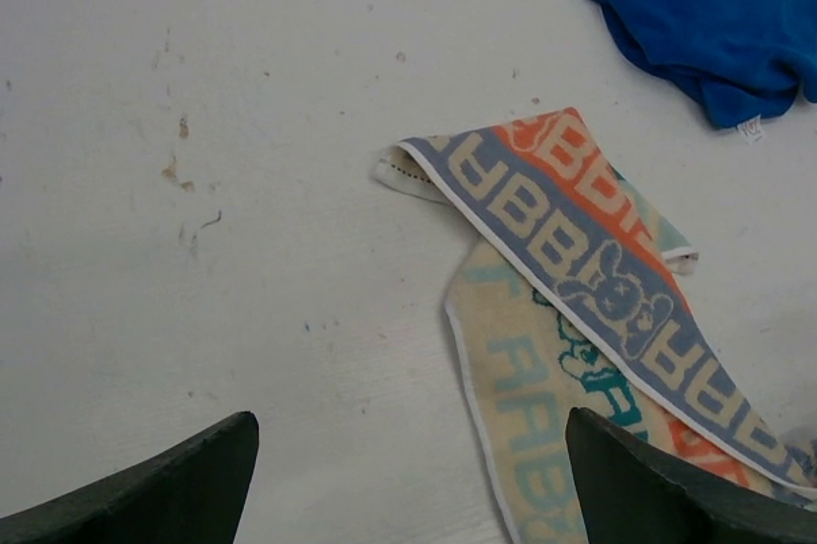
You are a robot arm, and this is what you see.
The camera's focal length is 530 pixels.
If x were measured leftward from the right edge, which of the patterned towel near x=567, y=307 and the image centre would have the higher x, the object or the centre? -> the centre
Laying a cloth over one half of the frame, right or left, which half leaves the blue towel near x=741, y=57 uncovered? -> left
